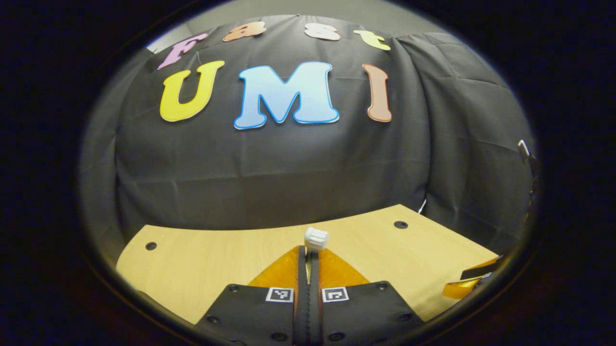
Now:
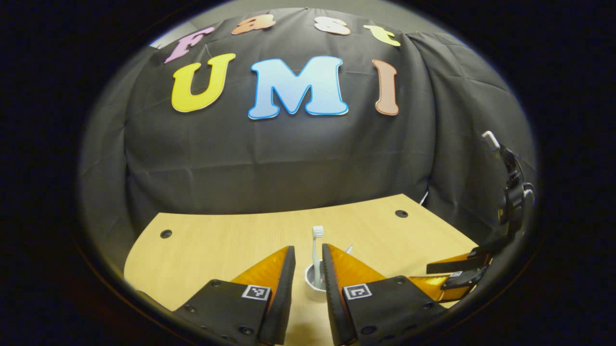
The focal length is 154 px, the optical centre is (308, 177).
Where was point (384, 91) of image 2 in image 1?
[375, 96]
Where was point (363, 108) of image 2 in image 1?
[355, 115]
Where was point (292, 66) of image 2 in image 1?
[280, 73]
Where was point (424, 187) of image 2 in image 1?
[421, 195]
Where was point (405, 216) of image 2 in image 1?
[405, 227]
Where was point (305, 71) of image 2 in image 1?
[293, 77]
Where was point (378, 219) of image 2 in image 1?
[377, 232]
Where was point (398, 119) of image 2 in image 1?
[391, 126]
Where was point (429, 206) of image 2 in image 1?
[429, 214]
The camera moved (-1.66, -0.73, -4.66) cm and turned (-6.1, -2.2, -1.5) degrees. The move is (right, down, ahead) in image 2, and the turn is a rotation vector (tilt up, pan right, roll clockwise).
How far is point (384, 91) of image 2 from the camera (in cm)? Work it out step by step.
Match in image 1: (375, 96)
Lens distortion: too large to triangulate
Depth by eye ≈ 61.9 cm
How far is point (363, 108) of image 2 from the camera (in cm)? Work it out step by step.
Match in image 1: (355, 115)
Lens distortion: too large to triangulate
Depth by eye ≈ 64.1 cm
